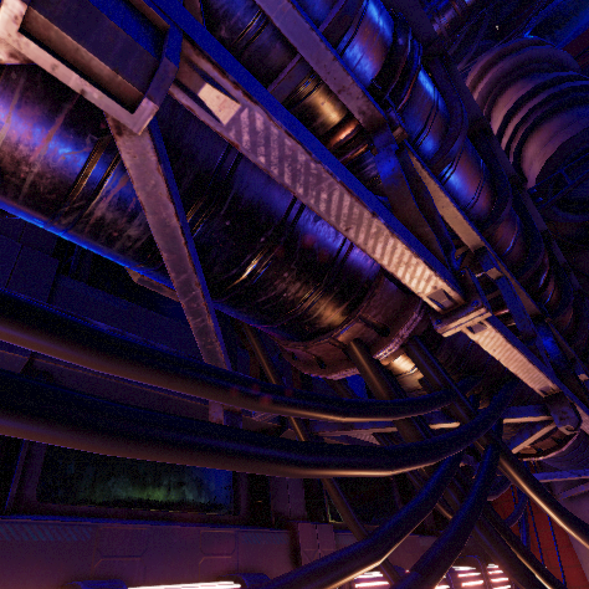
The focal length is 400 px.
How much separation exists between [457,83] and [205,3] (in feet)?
13.3

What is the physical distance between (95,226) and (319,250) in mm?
1310

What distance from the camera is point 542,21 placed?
106 ft

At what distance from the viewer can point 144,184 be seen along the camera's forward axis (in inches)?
59.7

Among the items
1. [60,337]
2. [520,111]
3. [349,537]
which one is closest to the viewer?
[60,337]

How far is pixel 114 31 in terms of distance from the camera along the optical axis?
111 cm

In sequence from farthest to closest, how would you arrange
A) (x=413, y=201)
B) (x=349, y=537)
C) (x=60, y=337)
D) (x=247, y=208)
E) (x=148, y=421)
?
(x=349, y=537)
(x=413, y=201)
(x=247, y=208)
(x=60, y=337)
(x=148, y=421)

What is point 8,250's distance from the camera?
4780mm

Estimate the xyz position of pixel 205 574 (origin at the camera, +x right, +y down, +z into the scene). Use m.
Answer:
(-1.09, 3.44, 4.54)

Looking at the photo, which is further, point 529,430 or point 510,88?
point 510,88

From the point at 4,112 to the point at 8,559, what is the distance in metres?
3.85

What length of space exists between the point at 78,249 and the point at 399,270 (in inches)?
205

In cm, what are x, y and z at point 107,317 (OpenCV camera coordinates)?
(-261, 34, 546)

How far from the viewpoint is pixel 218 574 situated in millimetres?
4655

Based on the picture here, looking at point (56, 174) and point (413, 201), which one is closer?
point (56, 174)

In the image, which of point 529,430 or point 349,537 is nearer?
point 529,430

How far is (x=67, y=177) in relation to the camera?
1830 mm

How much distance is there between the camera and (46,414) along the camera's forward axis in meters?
0.82

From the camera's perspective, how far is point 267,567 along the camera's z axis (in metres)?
5.22

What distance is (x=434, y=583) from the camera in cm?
181

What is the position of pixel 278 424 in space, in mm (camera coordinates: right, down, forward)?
(-284, 2331, 6882)

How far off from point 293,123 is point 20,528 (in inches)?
170

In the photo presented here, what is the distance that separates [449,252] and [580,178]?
6.56 m
